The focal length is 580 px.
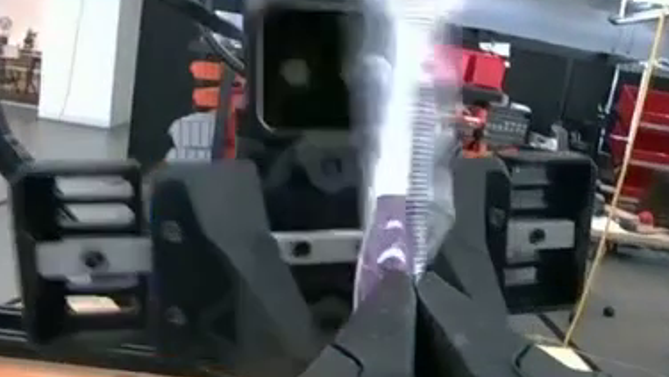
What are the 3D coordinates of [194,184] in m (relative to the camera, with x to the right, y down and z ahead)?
(-0.038, -0.001, 0.158)

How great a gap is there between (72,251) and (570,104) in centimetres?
448.6

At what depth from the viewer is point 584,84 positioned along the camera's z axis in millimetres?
4261

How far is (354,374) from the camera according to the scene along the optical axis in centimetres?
6.6

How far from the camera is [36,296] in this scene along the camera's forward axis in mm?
169

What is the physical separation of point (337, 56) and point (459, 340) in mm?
131

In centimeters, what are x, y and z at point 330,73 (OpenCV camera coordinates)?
(-0.1, -3.8, 19.0)

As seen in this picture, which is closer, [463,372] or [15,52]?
[463,372]

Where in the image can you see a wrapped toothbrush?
(406, 175)

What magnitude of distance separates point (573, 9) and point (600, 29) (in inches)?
10.96

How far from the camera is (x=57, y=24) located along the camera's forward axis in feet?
15.778

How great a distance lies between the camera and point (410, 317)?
8.3 cm

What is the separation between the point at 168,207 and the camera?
0.521 feet

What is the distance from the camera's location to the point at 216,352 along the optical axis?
0.163m

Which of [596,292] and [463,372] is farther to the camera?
[596,292]

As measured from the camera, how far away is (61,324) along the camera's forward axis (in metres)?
0.180

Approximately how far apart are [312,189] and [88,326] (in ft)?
0.275

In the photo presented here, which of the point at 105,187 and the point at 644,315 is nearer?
the point at 105,187
